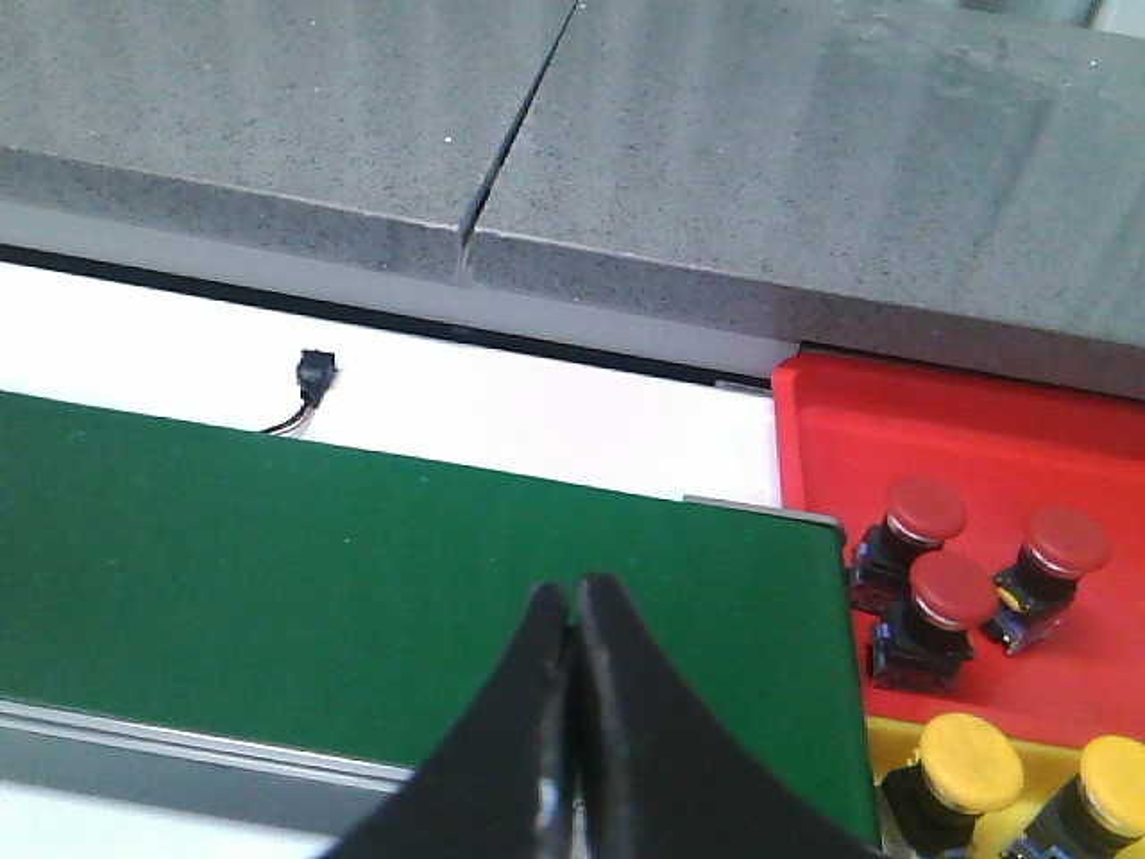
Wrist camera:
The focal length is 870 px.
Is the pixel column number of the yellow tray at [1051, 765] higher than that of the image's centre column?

Yes.

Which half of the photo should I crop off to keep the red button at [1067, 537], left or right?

Left.

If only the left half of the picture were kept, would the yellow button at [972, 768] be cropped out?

Yes.

